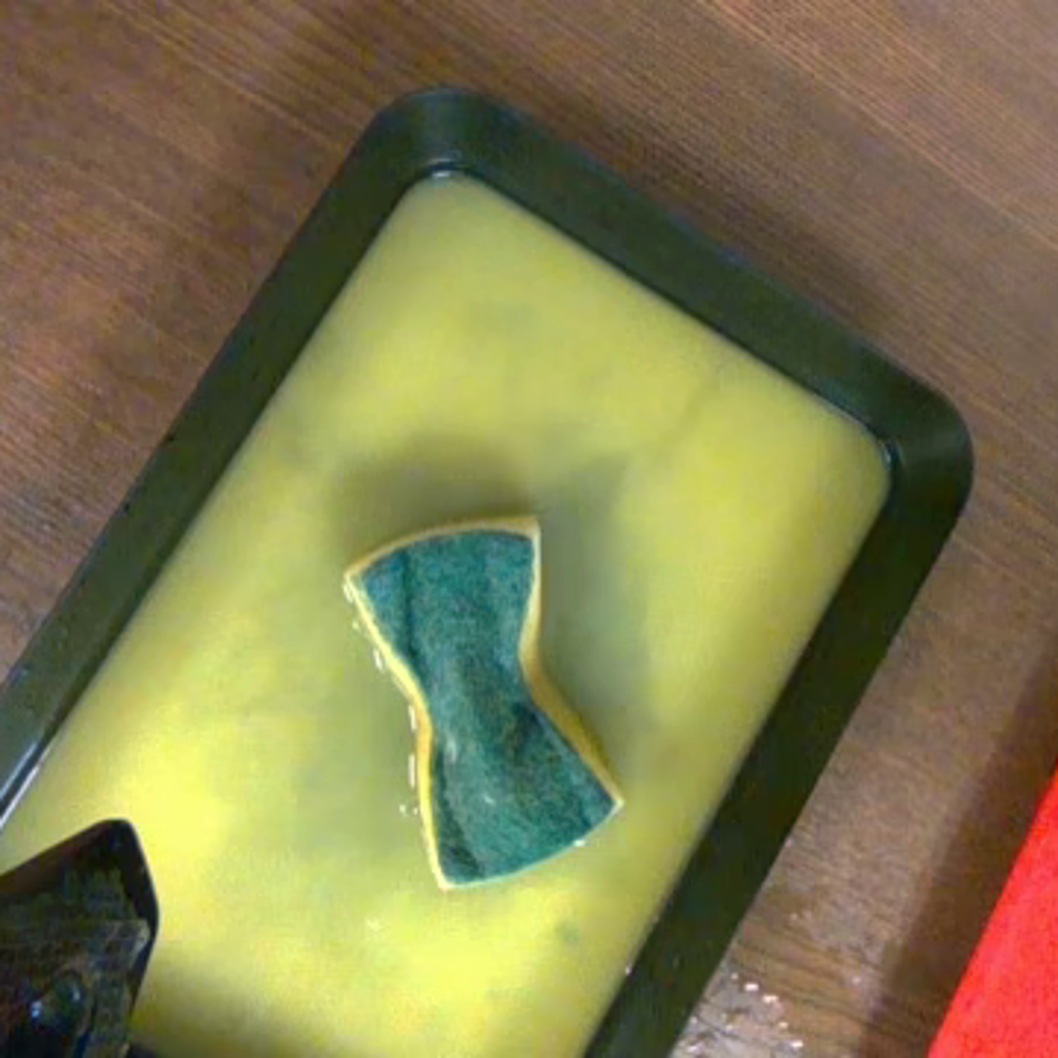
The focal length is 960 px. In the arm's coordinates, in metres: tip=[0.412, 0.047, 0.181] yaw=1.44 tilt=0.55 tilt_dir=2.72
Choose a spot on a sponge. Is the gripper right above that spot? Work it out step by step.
Sponge: pixel (518, 792)
Where the gripper would land: (519, 703)
Error right in the image ≈ 0.000 m
Error up in the image ≈ -0.023 m
Image right, in the arm's axes = (cos(yaw), sin(yaw)) = (cos(1.44), sin(1.44)) = (0.130, 0.991)
Image up, in the arm's axes = (-sin(yaw), cos(yaw)) = (-0.991, 0.130)
Move = error right × image right + error up × image up = 0.000 × (0.130, 0.991) + (-0.023) × (-0.991, 0.130) = (0.023, -0.003) m
New position = tip + move = (0.412, 0.047) + (0.023, -0.003) = (0.435, 0.044) m
Length of the move = √(0.023² + (-0.003)²) = 0.023 m
Lined up (within 0.02 m)? 0.023 ≥ 0.02, so no
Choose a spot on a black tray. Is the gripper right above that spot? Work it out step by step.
Black tray: pixel (445, 130)
Where the gripper would land: (519, 703)
Error right in the image ≈ -0.023 m
Error up in the image ≈ 0.155 m
Image right, in the arm's axes = (cos(yaw), sin(yaw)) = (cos(1.44), sin(1.44)) = (0.130, 0.991)
Image up, in the arm's axes = (-sin(yaw), cos(yaw)) = (-0.991, 0.130)
Move = error right × image right + error up × image up = -0.023 × (0.130, 0.991) + 0.155 × (-0.991, 0.130) = (-0.157, -0.003) m
New position = tip + move = (0.412, 0.047) + (-0.157, -0.003) = (0.255, 0.044) m
Length of the move = √((-0.157)² + (-0.003)²) = 0.157 m
Lined up (within 0.02 m)? 0.157 ≥ 0.02, so no
